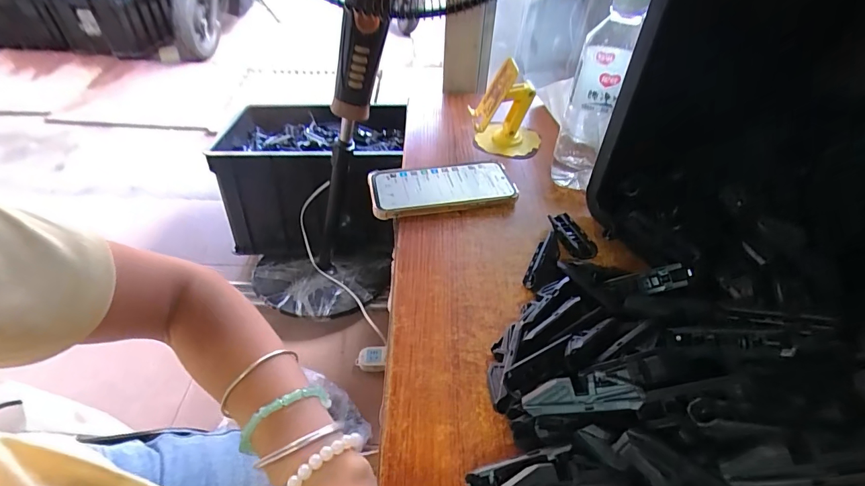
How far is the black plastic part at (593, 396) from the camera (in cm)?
26.5
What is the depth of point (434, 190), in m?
0.485
